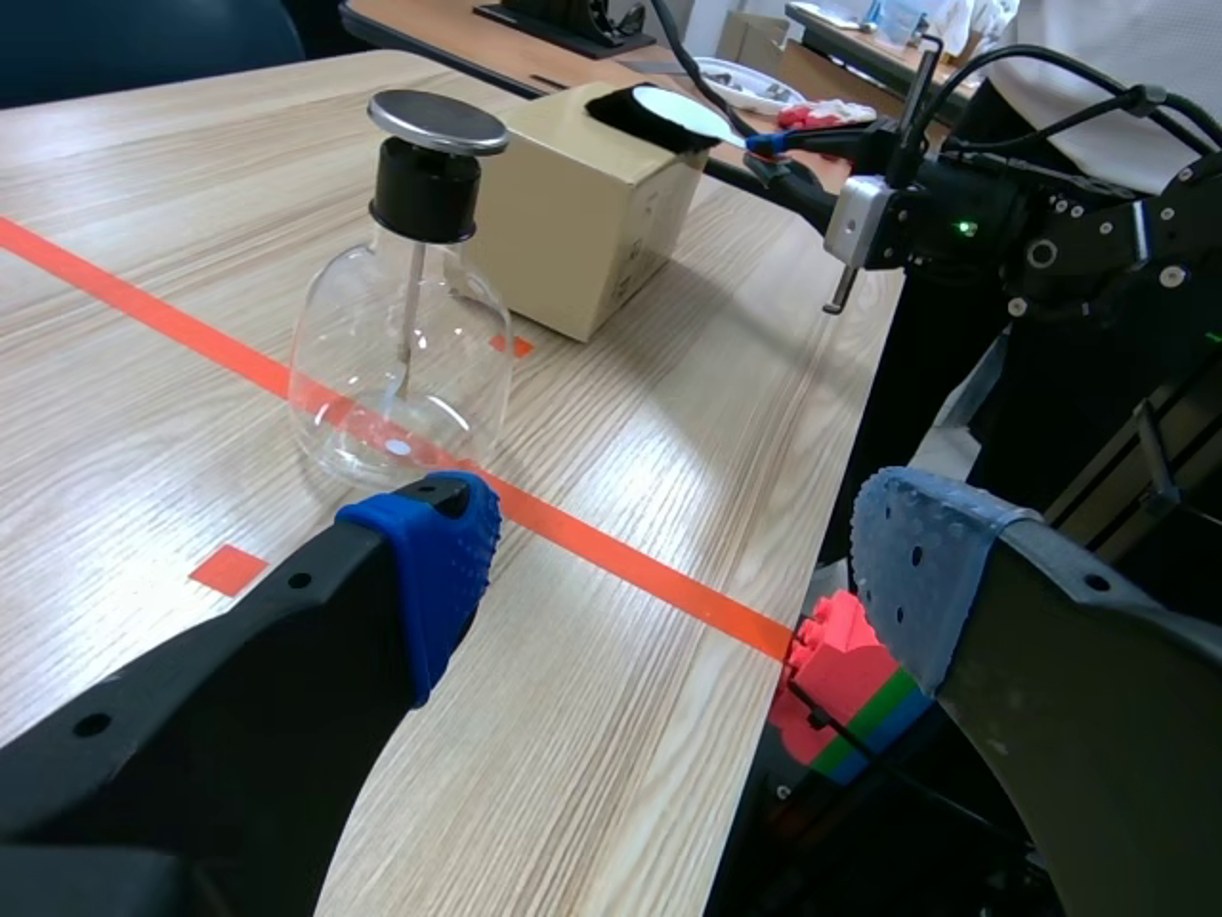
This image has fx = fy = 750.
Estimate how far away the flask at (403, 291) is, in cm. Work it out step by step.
Physical span ≈ 7.7 cm
Endpoints: (318, 274), (509, 312)
Span in pixels = √((509 - 318)² + (312 - 274)²) = 195 px
Depth = focal length · physical span / span in pixels = 750 · 7.7 / 195 = 29.6 cm
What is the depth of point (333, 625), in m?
0.089
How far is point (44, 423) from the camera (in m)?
0.312
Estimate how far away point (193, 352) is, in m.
0.368
